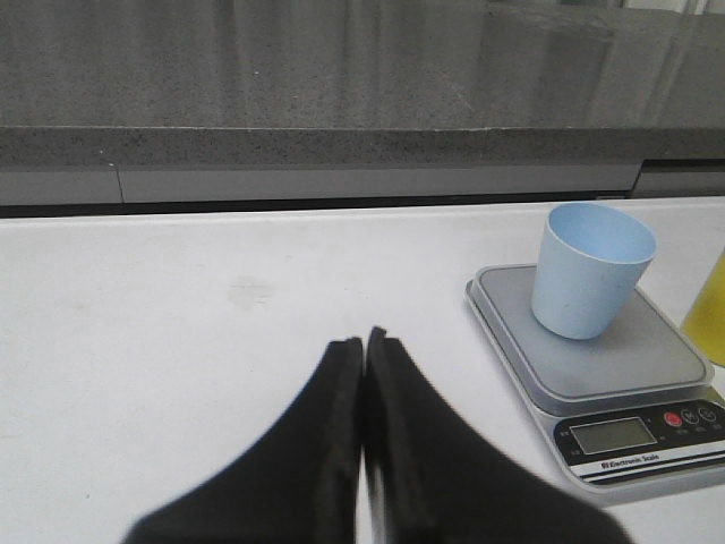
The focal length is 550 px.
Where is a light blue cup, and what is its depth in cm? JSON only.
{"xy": [570, 286], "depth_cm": 38.6}
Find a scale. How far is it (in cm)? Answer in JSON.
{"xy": [625, 407], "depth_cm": 38.6}
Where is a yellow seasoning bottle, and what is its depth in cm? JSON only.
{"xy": [704, 323], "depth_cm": 46.1}
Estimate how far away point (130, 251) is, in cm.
52.4
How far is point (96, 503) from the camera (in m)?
0.327
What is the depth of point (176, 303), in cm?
47.2
